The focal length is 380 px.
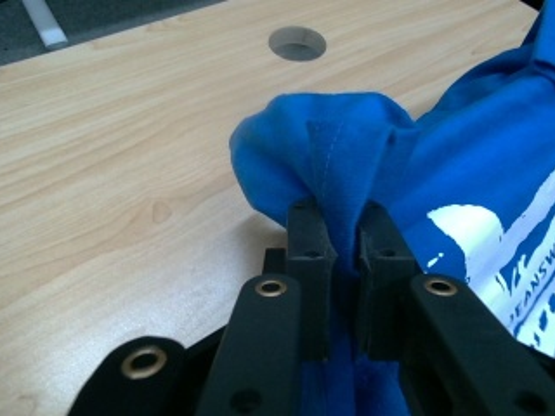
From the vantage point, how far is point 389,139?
9.8cm

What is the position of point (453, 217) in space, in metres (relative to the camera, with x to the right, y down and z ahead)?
(0.052, 0.003, 0.109)

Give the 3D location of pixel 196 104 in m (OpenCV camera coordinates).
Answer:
(-0.058, -0.075, 0.275)

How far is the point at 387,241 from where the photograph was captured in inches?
3.25

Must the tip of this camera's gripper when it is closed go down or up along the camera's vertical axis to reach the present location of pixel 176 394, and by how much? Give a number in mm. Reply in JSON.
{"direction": "down", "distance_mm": 20}

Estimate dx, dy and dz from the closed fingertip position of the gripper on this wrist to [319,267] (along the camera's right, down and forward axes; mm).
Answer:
(-6, 5, -35)

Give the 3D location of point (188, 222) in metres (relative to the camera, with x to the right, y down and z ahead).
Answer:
(-0.052, 0.009, 0.223)

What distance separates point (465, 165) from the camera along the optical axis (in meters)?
0.13

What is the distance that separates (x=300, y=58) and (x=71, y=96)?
0.577ft

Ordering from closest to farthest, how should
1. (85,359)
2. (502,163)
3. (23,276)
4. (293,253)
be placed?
1. (293,253)
2. (502,163)
3. (85,359)
4. (23,276)

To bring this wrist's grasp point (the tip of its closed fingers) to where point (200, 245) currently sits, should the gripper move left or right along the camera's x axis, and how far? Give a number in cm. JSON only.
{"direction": "left", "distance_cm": 5.8}

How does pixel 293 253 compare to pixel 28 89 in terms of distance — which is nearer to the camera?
pixel 293 253

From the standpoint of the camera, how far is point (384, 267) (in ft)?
0.25

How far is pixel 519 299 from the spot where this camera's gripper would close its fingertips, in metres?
0.10

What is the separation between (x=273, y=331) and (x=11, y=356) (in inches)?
7.08

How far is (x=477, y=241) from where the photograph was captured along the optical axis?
0.351 feet

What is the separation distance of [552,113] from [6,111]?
1.061 ft

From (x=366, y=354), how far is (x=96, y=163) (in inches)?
8.62

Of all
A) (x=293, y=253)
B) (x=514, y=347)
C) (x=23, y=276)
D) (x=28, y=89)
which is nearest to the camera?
(x=514, y=347)

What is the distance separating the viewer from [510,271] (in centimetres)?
13.9

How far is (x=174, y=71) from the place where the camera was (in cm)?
29.4

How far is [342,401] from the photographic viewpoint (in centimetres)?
8.7

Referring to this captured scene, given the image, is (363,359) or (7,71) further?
(7,71)

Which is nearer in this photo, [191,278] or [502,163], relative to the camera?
[502,163]

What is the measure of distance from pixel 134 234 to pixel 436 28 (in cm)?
32.1

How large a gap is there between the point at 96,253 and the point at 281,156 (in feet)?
0.46

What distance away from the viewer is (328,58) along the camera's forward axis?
313 millimetres
